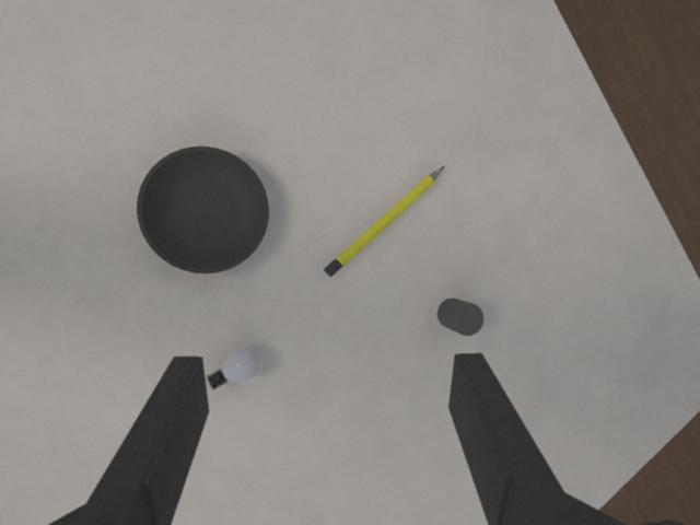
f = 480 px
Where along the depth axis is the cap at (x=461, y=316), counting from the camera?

The range from the camera to the cap at (x=461, y=316) is 36.0 centimetres.

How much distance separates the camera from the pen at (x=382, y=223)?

Seen from the camera, the pen at (x=382, y=223) lies at a depth of 36.2 centimetres.

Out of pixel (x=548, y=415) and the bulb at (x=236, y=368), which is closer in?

Of pixel (x=548, y=415) and the bulb at (x=236, y=368), nearest the camera position is the bulb at (x=236, y=368).

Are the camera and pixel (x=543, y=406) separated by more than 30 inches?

nope

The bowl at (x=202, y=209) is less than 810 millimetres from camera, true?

yep

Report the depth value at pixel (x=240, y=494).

The z-distance from the camera to pixel (x=240, y=494) is 35.6 centimetres.

